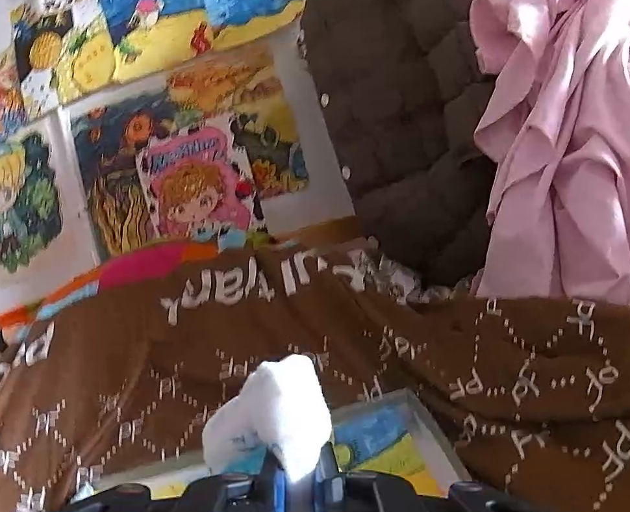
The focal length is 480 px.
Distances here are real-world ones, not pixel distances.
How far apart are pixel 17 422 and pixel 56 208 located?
0.703 m

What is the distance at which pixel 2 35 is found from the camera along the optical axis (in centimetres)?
102.9

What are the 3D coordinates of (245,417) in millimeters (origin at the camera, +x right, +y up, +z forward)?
(-19, -44, 126)

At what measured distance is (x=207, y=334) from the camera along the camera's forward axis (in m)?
0.602

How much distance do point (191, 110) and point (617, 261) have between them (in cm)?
100.1

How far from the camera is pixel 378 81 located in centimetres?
74.4

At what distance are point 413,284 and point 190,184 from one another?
0.620 m

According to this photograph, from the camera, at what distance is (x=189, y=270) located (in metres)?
0.711

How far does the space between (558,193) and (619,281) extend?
10.6 cm

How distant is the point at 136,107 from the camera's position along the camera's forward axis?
42.88 inches

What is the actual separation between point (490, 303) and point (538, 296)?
54mm

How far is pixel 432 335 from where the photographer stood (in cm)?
48.7

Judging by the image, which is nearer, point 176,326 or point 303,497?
point 303,497

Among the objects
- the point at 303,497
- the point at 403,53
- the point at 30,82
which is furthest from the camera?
the point at 30,82

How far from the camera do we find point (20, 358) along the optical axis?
2.099ft

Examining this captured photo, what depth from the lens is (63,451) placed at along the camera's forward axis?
0.491 m

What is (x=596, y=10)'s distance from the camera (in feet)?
1.375

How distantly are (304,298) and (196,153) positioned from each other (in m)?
0.640

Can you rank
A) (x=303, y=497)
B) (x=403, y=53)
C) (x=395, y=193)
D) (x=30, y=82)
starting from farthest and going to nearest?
1. (x=30, y=82)
2. (x=395, y=193)
3. (x=403, y=53)
4. (x=303, y=497)

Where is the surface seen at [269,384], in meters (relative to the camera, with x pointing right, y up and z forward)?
(-0.012, -0.034, 0.124)

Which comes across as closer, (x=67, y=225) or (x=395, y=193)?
(x=395, y=193)

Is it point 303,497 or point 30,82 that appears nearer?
point 303,497

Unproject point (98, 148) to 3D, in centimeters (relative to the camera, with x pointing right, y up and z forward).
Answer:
(-52.3, 28.1, 108.5)
